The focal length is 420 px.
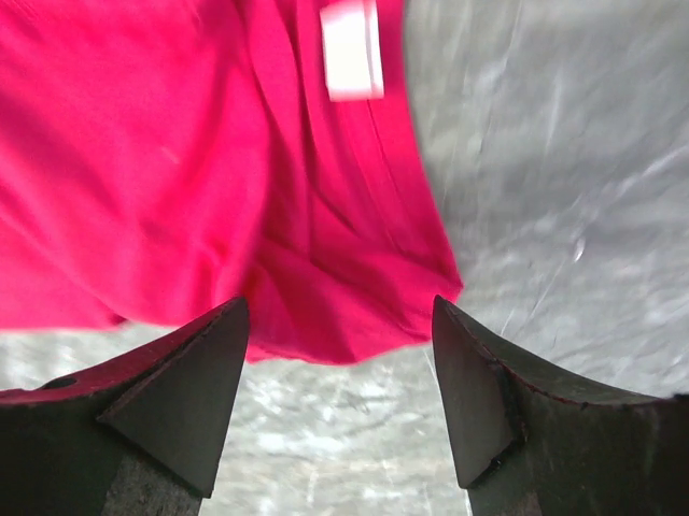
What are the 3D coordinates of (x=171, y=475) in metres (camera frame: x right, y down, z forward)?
(-0.038, 0.046, 0.088)

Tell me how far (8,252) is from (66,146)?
0.217 ft

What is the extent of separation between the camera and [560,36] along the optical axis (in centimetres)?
15.4

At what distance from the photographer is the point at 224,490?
0.261 metres

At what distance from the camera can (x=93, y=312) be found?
206 mm

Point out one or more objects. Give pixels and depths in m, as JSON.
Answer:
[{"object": "white label", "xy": [351, 48], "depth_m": 0.143}, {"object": "crimson-red t-shirt", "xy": [140, 161], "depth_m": 0.171}]

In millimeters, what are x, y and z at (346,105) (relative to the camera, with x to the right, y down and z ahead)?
(-3, -58, 164)

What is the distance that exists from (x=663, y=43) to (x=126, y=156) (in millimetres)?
209

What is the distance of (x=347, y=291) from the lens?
19.3 centimetres

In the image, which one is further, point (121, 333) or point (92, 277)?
point (121, 333)

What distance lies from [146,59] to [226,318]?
0.107 meters

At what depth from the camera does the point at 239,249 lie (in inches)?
6.99

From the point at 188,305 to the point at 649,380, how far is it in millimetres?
224

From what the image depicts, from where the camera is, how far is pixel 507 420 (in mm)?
74

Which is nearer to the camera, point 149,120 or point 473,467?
point 473,467

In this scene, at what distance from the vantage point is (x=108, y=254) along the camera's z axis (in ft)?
0.594

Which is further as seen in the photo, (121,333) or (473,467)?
(121,333)

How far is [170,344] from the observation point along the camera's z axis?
0.099 meters
